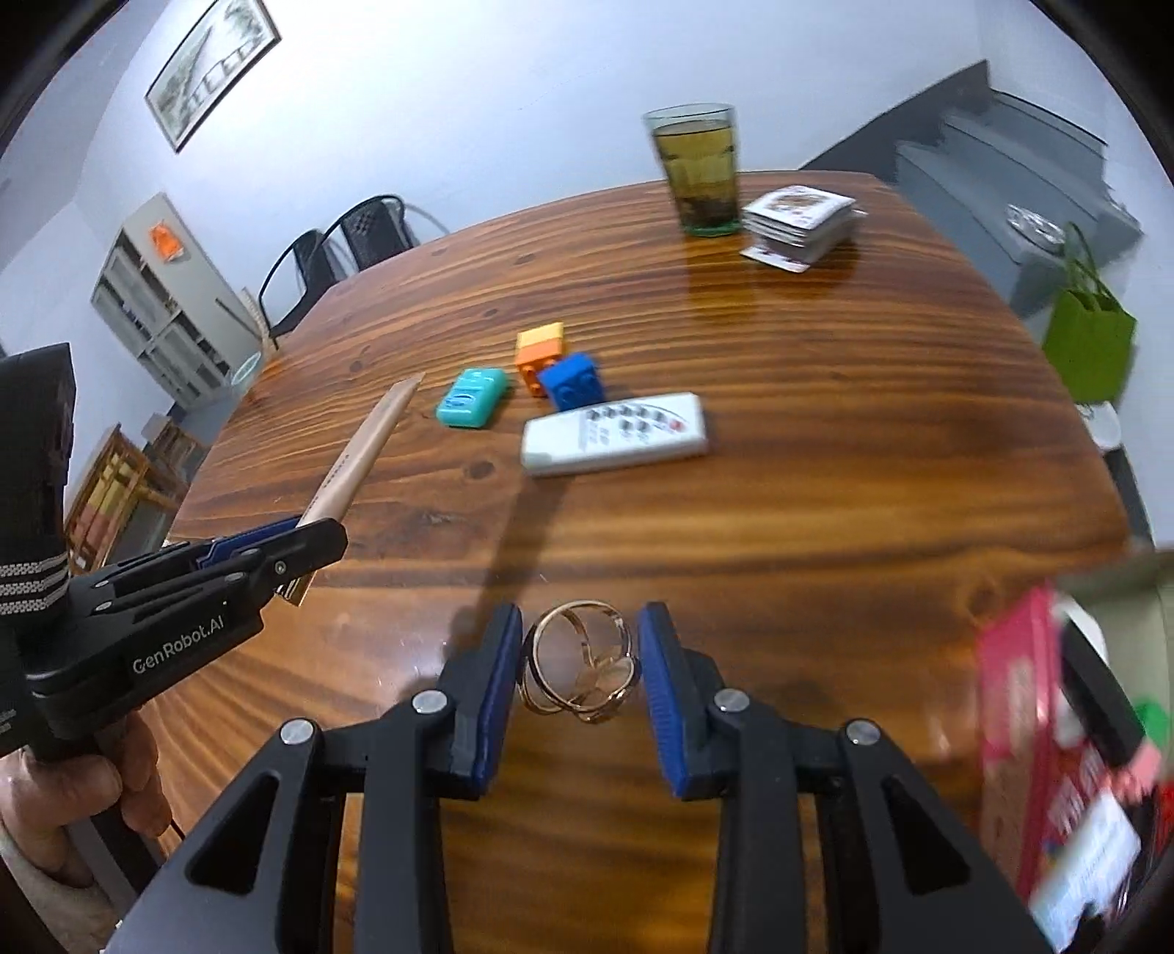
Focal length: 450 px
If this photo were flipped vertically, which side of the white remote would the tube appear on, right or left? Return JSON. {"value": "left"}
With pixel x growing to the right, is the x of the white remote minus the x of the tube positive or negative? Return JSON. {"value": "positive"}
